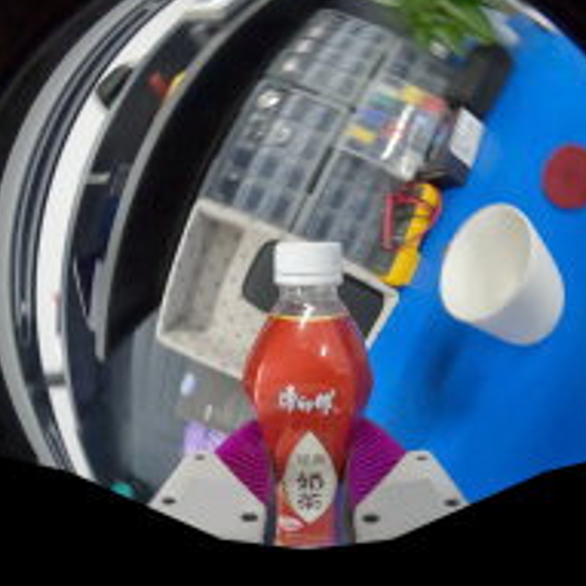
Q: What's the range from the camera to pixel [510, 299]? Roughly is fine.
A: 11cm.
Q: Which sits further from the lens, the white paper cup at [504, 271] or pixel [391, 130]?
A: Pixel [391, 130].
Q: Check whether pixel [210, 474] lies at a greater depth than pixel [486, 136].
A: Nope.
